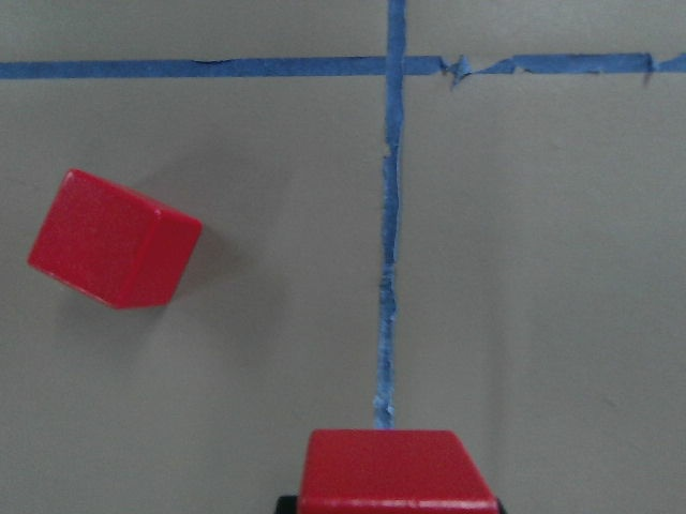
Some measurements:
Seen from the camera, which is farther off, point (x=139, y=274) or point (x=318, y=251)?
point (x=318, y=251)
I'm wondering how far point (x=303, y=347) is from point (x=139, y=274). Use mm. Roughly is fine. Just the number.
88
What is the distance between point (x=25, y=103) and point (x=644, y=92), measured point to point (mm)? Roughly is fine. Just the number.
334
Let me know the depth of point (x=25, y=103). Use mm. Roughly is fine. Just the number.
284
Compute the depth of point (x=230, y=489) in camera coordinates. Use mm. Roughly is fine. Just the number.
259
